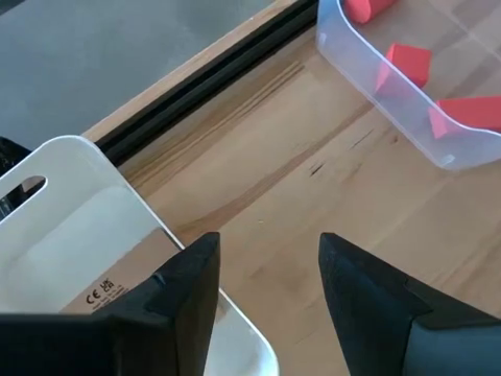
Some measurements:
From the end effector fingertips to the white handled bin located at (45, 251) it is 9.1 in.
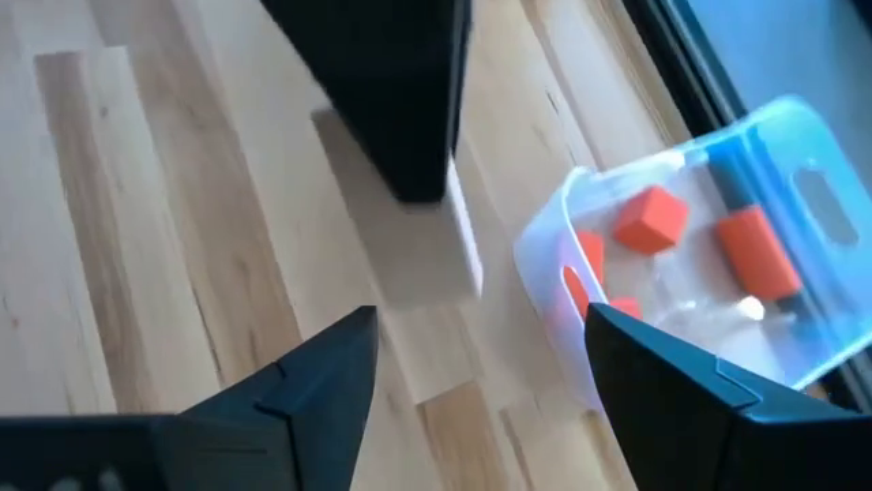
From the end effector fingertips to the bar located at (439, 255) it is 1.4 in.
